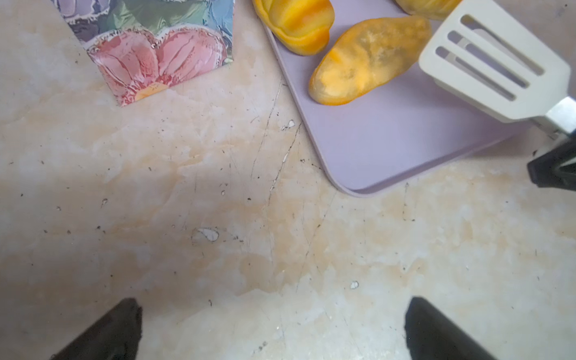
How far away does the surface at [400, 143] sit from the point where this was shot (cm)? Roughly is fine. Approx. 28 cm
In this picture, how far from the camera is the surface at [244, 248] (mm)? Approx. 222 mm
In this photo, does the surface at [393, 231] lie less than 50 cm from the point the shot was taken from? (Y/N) Y
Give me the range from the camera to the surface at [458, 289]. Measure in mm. Approx. 257 mm
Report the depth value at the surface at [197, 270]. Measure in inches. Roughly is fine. Approx. 8 in
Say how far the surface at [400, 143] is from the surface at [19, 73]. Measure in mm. Approx. 345 mm
